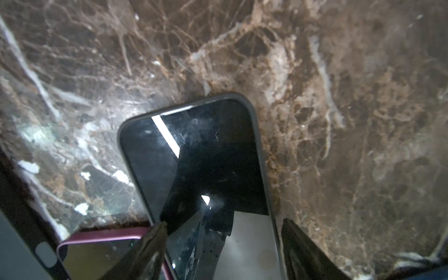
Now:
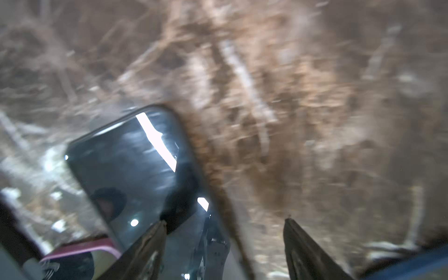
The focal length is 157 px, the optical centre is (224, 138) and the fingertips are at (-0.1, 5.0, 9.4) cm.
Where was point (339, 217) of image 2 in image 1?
[379, 226]
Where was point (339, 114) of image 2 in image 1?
[405, 129]
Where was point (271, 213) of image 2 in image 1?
[316, 217]
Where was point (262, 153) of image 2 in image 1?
[322, 158]
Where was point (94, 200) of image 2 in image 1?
[138, 184]
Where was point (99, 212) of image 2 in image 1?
[140, 198]
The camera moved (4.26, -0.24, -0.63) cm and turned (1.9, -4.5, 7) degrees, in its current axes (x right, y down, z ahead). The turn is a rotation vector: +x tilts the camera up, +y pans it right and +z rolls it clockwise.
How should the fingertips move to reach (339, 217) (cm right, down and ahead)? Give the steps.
Match in image 1: (379, 226)
Lens distortion: small
Corrected for the turn = (379, 226) rotated by (-1.9, 4.5, -7) degrees = (420, 219)
Shift in x = 420 − 339 = 81 px
Pixels from centre = 420 − 224 = 196 px
Depth = (focal length × move right − pixels from centre × move ahead) / shift = (157 × 4.26 − 196 × (-0.63)) / 81 = (668.82 − (-123.48)) / 81 = 792.3 / 81 = 9.8 cm
Right of the camera ≈ 7.2 cm
Down from the camera ≈ 4.6 cm
Offset = (right, down, depth) − fingertips = (7.2, 4.6, 9.8) − (-0.1, 5.0, 9.4) = (7.3, -0.4, 0.4) cm
If I closed now, would that point be between the fingertips? no
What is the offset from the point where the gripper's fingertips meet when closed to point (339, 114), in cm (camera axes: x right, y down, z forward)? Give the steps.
Match in image 1: (405, 129)
Lens distortion: small
Corrected for the turn = (405, 129) rotated by (-1.9, 4.5, -7) degrees = (433, 109)
Shift in x = 433 − 339 = 94 px
Pixels from centre = 433 − 224 = 209 px
Depth = (focal length × move right − pixels from centre × move ahead) / shift = (157 × 4.26 − 209 × (-0.63)) / 94 = (668.82 − (-131.67)) / 94 = 800.49 / 94 = 8.5 cm
Right of the camera = (x − centre x) × depth / focal length = (339 − 224) × 8.5 / 157 = 6.2 cm
Down from the camera = (y − centre y) × depth / focal length = (114 − 138) × 8.5 / 157 = -1.3 cm
Offset = (right, down, depth) − fingertips = (6.2, -1.3, 8.5) − (-0.1, 5.0, 9.4) = (6.3, -6.3, -0.9) cm
If I closed now, would that point be between the fingertips? no
